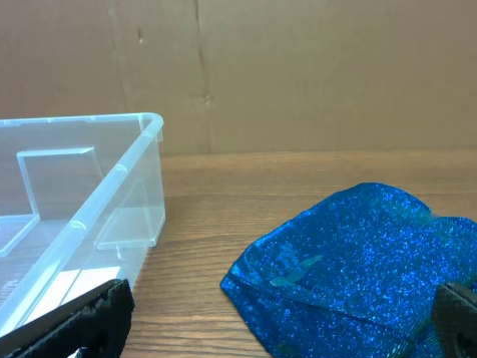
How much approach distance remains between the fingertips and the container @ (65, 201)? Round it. 30 centimetres
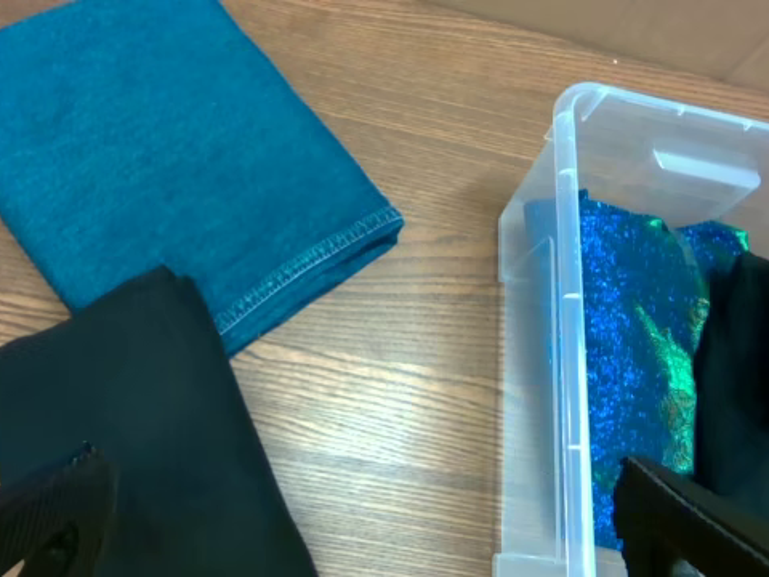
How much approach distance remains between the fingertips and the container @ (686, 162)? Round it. 32 centimetres
